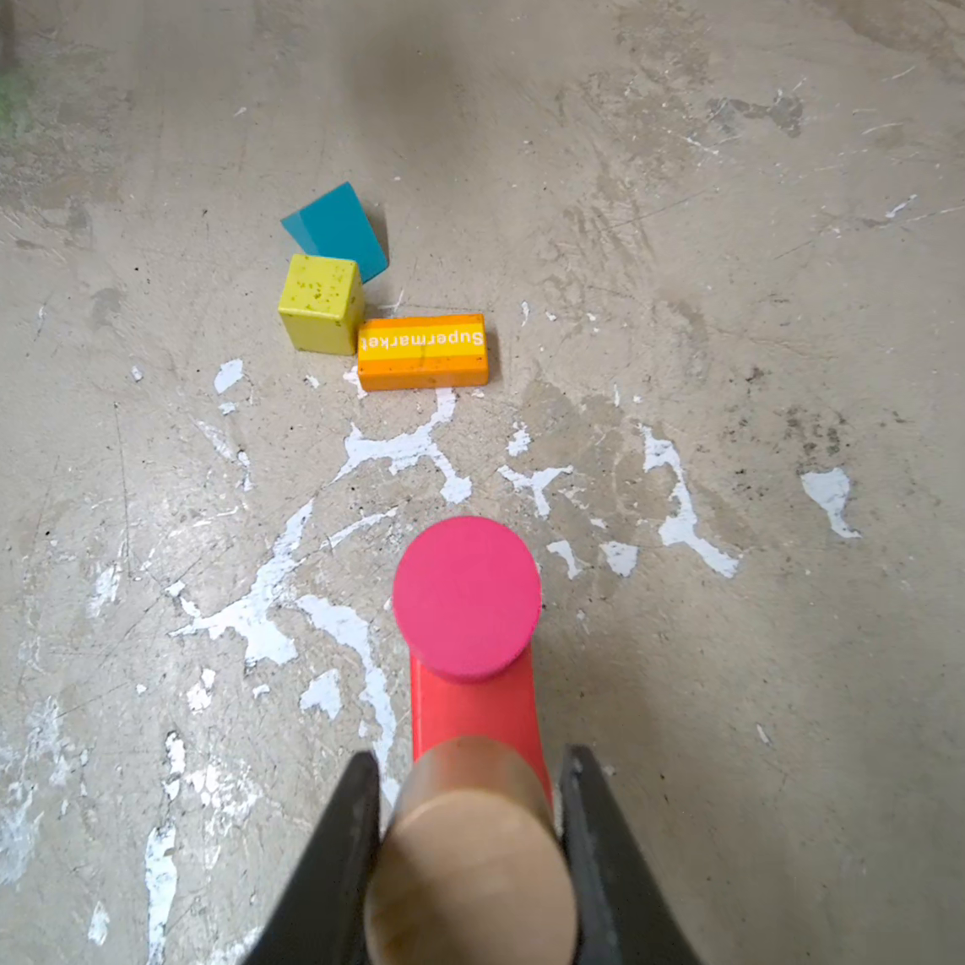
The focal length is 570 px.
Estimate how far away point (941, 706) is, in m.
0.218
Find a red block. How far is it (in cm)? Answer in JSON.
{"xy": [475, 704], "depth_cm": 13.2}
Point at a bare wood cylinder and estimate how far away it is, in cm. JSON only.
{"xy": [471, 873], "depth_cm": 7.3}
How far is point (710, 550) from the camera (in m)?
0.239
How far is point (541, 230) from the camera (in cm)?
30.1
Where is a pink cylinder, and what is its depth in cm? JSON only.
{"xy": [467, 594], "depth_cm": 11.2}
